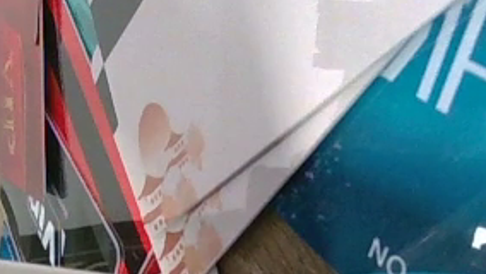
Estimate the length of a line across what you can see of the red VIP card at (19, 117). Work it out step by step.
Real span ≈ 4.4 cm
Edges: (17, 29), (21, 190)
Apparent span = √((21 − 17)² + (190 − 29)²) = 161 px
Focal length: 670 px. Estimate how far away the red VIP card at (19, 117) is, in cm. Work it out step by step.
Distance from the camera = focal length × real span / apparent span = 670 × 4.4 / 161 = 18.3 cm
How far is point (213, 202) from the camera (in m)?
0.10
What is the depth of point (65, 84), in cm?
15.4
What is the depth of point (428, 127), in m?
0.07
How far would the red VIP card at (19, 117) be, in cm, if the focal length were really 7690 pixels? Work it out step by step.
Distance from the camera = focal length × real span / apparent span = 7690 × 4.4 / 161 = 210.2 cm
